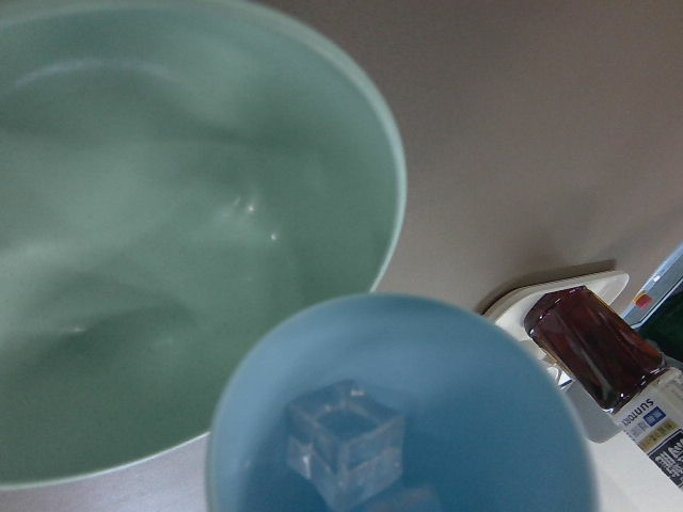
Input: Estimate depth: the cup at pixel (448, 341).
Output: 138 mm
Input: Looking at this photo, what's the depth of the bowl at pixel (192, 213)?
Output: 172 mm
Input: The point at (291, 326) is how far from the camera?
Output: 125 mm
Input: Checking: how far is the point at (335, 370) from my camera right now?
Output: 140 mm
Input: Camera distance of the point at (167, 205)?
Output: 165 mm
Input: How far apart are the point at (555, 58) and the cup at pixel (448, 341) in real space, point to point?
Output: 157 mm
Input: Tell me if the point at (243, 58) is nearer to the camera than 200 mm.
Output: yes
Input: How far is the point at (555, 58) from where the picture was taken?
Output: 223 mm
